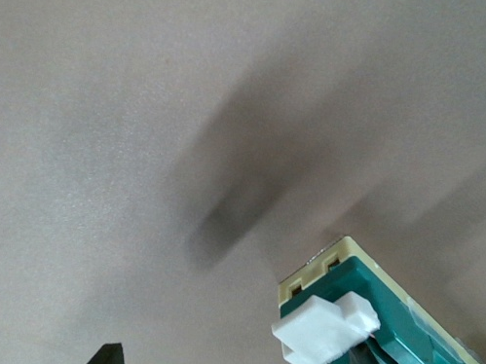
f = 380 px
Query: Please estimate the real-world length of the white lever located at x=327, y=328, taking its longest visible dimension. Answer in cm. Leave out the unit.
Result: 4
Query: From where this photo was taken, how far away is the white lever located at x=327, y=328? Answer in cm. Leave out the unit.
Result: 14
